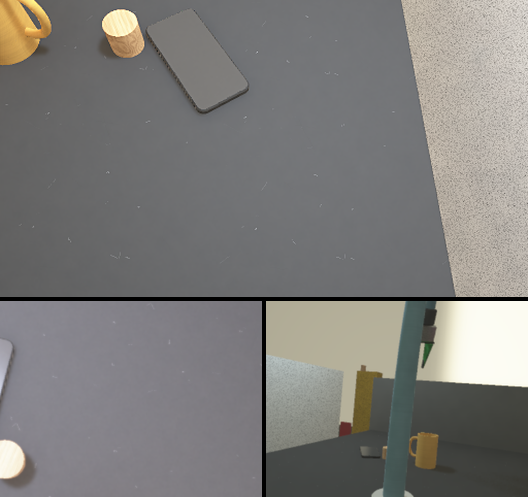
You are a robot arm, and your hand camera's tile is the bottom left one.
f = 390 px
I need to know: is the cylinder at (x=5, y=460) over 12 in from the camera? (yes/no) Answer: yes
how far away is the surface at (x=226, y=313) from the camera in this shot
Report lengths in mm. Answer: 517 mm
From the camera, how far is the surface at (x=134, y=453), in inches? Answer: 17.9 in
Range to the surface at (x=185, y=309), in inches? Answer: 19.9 in
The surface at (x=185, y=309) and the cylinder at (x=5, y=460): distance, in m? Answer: 0.284 m
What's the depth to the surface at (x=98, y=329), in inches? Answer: 18.8 in
